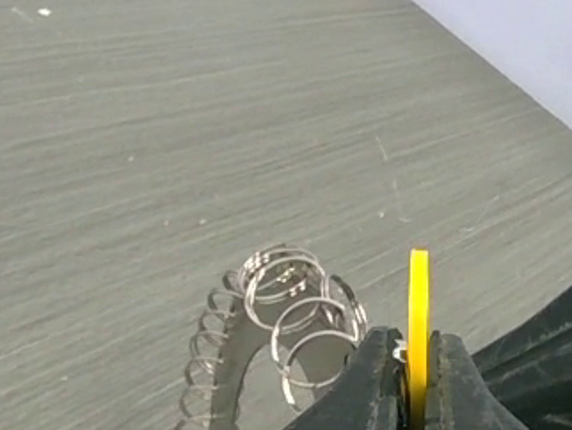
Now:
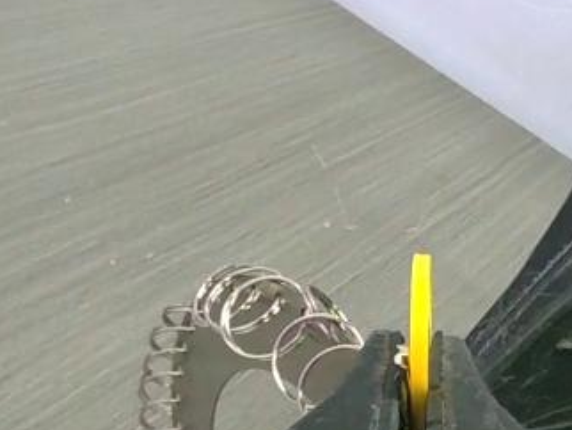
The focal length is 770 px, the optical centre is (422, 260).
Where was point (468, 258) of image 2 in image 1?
[519, 265]
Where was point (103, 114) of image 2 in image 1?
[176, 83]
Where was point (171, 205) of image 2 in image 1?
[230, 176]
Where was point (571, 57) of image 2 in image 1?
out of view
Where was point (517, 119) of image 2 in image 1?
out of view
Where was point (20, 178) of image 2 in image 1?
[88, 133]
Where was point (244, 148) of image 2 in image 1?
[308, 131]
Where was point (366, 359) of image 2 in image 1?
on the gripper
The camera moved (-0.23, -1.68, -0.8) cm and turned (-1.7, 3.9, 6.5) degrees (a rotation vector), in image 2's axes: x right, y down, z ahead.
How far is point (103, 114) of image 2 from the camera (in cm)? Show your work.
Same point in image 1: (176, 83)
Lens distortion: small
Without the rotation = (176, 83) rotated by (1.7, -3.9, -6.5) degrees = (94, 87)
Disparity in y = 87 - 114 = -27 px
Pixels from centre = 87 - 260 = -173 px
Depth = (focal length * move down - pixels from centre * move ahead) / disparity = (770 * (-1.68) - (-173) * (-0.8)) / (-27) = (-1293.6 - 138.4) / (-27) = -1432 / (-27) = 53.0 cm
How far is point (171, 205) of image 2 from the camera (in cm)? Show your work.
Same point in image 1: (230, 176)
Lens distortion: small
Without the rotation = (230, 176) rotated by (1.7, -3.9, -6.5) degrees = (163, 177)
Disparity in y = 177 - 205 = -28 px
Pixels from centre = 177 - 260 = -83 px
Depth = (focal length * move down - pixels from centre * move ahead) / disparity = (770 * (-1.68) - (-83) * (-0.8)) / (-28) = (-1293.6 - 66.4) / (-28) = -1360 / (-28) = 48.6 cm
